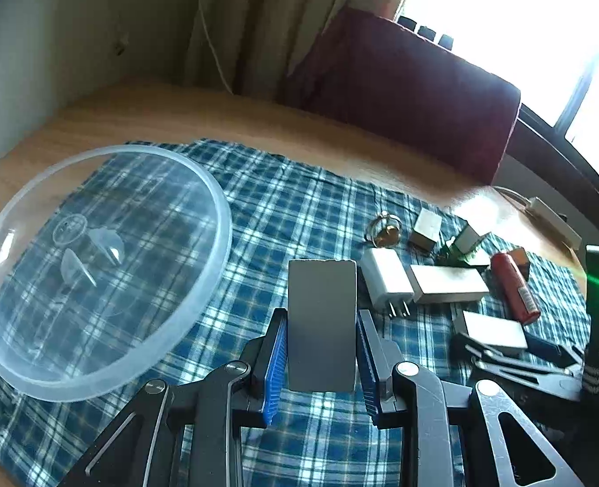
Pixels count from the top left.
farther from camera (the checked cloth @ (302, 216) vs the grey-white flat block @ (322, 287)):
The checked cloth
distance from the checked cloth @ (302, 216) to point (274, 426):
18 cm
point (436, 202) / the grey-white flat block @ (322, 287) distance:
30 cm
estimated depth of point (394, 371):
7 cm
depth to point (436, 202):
34 cm
